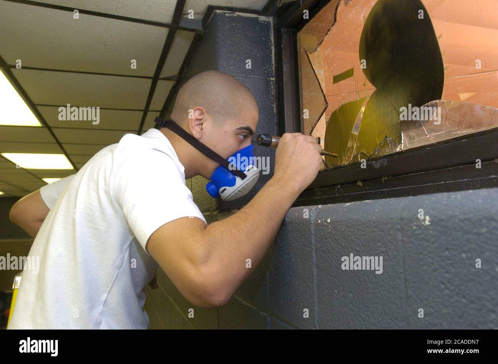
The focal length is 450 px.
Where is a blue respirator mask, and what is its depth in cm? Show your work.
Location: (228, 168)
Opposite edges: (157, 116), (250, 188)
Apparent span = sqrt((250 - 157)**2 + (188 - 116)**2) = 118 px
Real span ~ 27.7 cm
Distance = focal length * real span / apparent span = 450 * 27.7 / 118 = 105.6 cm
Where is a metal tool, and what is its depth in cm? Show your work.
Location: (276, 140)
Opposite edges: (253, 138), (336, 154)
Apparent span = sqrt((336 - 253)**2 + (154 - 138)**2) = 85 px
Real span ~ 18.5 cm
Distance = focal length * real span / apparent span = 450 * 18.5 / 85 = 97.9 cm
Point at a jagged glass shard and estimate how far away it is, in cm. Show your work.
Location: (310, 94)
Opposite edges: (303, 48), (311, 132)
Apparent span = sqrt((311 - 303)**2 + (132 - 48)**2) = 84 px
Real span ~ 22.7 cm
Distance = focal length * real span / apparent span = 450 * 22.7 / 84 = 121.6 cm
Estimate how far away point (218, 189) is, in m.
1.08
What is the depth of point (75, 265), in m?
0.85
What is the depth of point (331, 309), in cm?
75.0
